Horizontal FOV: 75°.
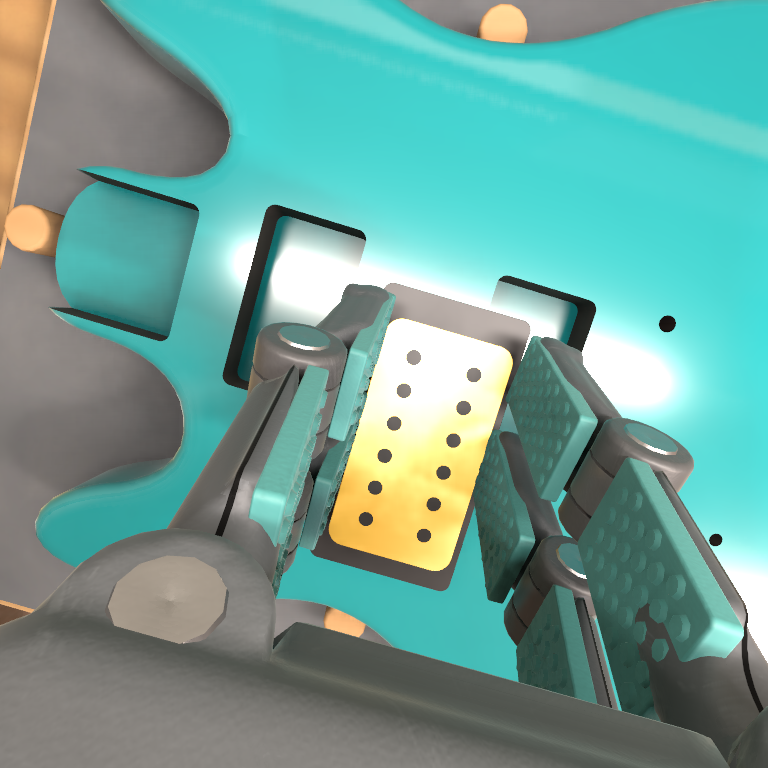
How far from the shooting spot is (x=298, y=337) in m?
0.086

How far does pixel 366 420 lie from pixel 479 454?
3.5cm

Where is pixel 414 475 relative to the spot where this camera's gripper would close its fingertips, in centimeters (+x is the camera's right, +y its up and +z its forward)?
(-0.4, -1.6, 2.0)

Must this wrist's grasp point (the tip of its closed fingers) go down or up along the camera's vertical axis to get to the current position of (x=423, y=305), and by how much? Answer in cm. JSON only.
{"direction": "up", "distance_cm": 3.4}

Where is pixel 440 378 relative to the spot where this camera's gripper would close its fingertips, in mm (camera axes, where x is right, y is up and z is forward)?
(3, 12, 17)

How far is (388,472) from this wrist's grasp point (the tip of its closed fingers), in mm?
28

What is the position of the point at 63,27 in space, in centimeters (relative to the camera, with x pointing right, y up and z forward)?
(-14.7, 16.4, 23.1)

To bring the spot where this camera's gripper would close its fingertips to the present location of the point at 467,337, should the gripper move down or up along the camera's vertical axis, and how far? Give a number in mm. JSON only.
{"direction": "up", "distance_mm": 24}

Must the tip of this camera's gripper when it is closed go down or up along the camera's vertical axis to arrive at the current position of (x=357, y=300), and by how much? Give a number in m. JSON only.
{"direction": "up", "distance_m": 0.030}

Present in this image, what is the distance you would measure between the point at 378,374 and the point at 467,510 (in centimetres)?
5.2

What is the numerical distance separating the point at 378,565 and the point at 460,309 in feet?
0.276

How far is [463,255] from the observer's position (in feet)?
0.648

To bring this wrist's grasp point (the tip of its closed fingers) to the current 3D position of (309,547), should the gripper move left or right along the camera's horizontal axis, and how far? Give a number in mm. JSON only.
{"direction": "left", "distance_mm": 30}

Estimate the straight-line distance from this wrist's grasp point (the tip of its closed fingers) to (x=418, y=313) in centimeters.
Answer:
3.9

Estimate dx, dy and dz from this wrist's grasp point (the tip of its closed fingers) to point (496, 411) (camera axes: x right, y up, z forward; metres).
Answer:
(0.020, 0.002, 0.018)

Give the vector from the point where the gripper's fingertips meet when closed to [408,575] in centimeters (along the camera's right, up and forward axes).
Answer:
(-0.5, -5.0, 3.2)

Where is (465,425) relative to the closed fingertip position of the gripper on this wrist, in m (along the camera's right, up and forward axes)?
(0.011, -0.002, 0.018)

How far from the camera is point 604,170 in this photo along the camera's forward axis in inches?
7.61

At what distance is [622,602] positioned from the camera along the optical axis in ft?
0.232

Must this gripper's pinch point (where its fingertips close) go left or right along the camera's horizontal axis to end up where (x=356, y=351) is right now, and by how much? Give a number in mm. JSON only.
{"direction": "left", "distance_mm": 18}
